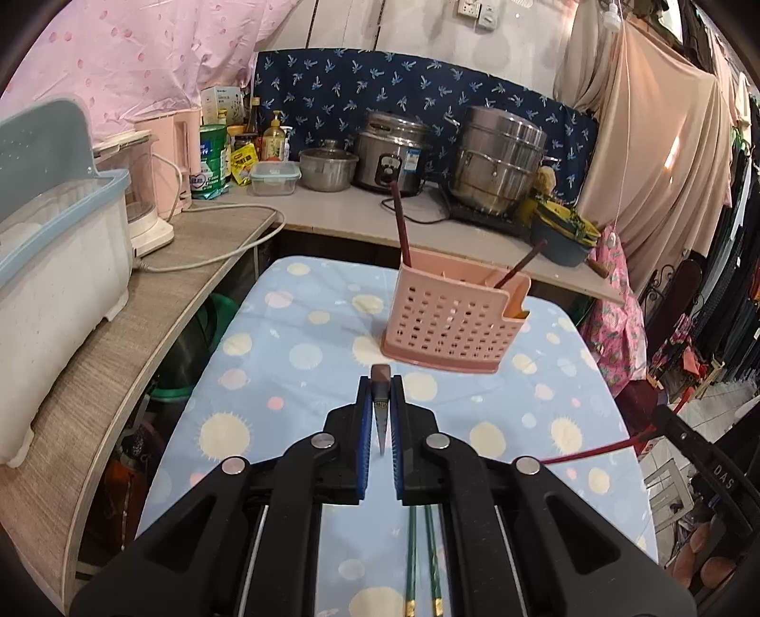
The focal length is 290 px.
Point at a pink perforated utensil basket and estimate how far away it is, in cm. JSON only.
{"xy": [447, 322], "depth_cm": 36.6}
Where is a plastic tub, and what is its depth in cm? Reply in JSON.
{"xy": [273, 178], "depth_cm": 70.0}
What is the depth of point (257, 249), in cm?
66.6
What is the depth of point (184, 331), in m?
0.504
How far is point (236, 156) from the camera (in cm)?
78.5
